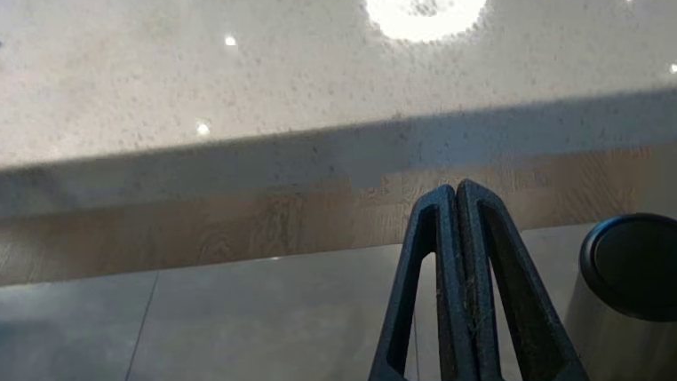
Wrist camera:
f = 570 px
[request] I wonder if the spot at pixel (188, 234) is further away from the camera than the dark-topped metal cylinder @ (643, 295).
[reply] Yep
[request] Can you tell if the spot at pixel (175, 291) is closer to the camera than the spot at pixel (201, 113)?
[reply] Nope
[request] Need depth of the spot at pixel (122, 297) from the camera. In m, please. Leave out the unit.
[reply] 1.33
